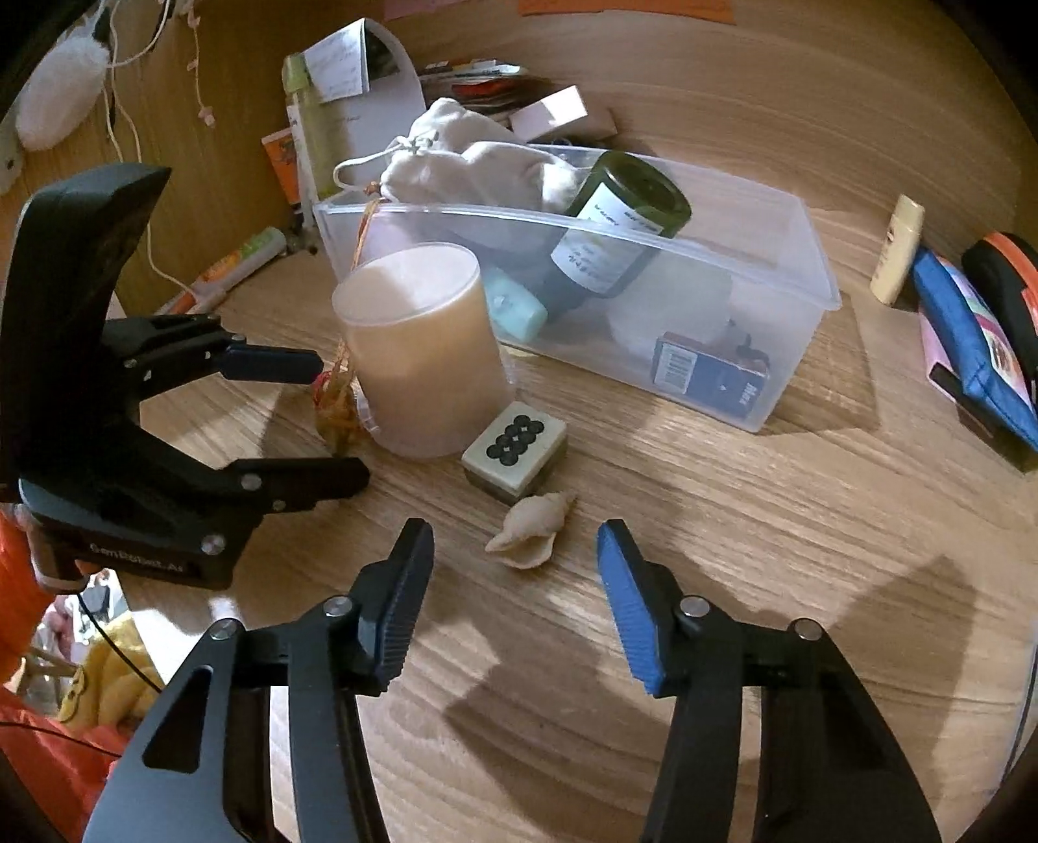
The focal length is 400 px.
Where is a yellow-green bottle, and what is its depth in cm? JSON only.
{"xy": [311, 124], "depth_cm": 26.6}
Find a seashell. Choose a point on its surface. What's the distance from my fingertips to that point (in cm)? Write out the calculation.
Where the fingertips would meet: pixel (515, 542), depth ≈ 12.9 cm
Seashell: pixel (529, 529), depth ≈ 12.1 cm
Ahead = object depth − fingertip depth = 12.1 − 12.9 = -0.8 cm
Right of the fingertips ≈ 0.4 cm
Down from the fingertips ≈ -0.7 cm
Total distance = √(ahead² + right² + down²) = √((-0.8)² + 0.4² + (-0.7)²) = 1.1 cm
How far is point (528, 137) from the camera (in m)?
0.277
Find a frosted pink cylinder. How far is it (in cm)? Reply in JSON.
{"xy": [422, 351], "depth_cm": 11.8}
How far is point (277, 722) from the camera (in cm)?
9.0
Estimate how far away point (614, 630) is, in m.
0.109
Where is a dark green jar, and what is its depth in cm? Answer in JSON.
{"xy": [616, 221], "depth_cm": 12.1}
